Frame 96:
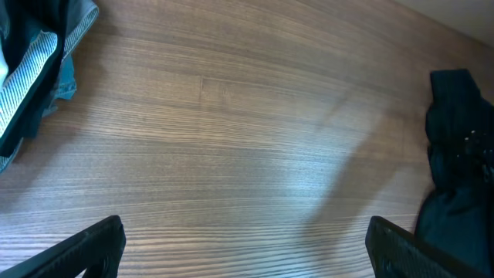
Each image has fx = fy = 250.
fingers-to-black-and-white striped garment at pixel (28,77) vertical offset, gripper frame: up 0.9 inches
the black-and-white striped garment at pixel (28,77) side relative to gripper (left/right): left
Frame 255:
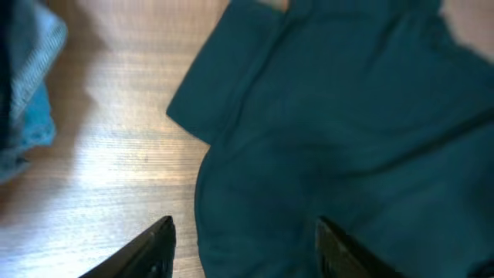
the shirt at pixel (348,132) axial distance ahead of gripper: 8.8 inches
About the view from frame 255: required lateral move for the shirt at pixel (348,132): right
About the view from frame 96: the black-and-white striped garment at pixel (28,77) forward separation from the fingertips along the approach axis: 6.2 inches
